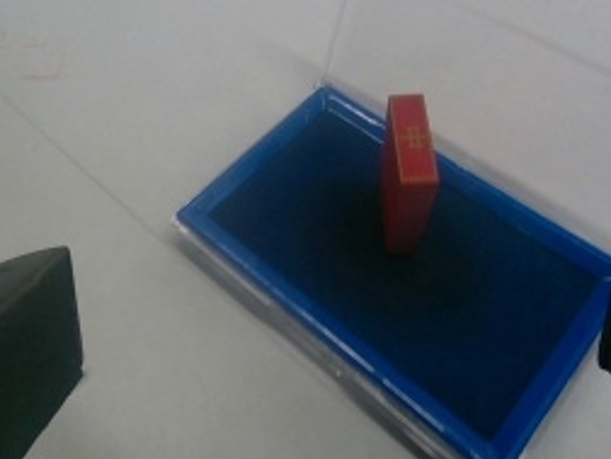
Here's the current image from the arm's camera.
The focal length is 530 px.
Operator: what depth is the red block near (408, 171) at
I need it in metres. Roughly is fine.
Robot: 0.14 metres.
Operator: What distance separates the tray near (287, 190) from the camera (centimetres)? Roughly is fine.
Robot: 19 centimetres.
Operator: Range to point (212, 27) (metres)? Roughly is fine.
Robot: 0.26 metres.
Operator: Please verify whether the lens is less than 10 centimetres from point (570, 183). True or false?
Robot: False.
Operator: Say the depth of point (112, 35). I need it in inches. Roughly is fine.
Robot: 10 inches.
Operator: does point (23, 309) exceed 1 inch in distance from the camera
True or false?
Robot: True.
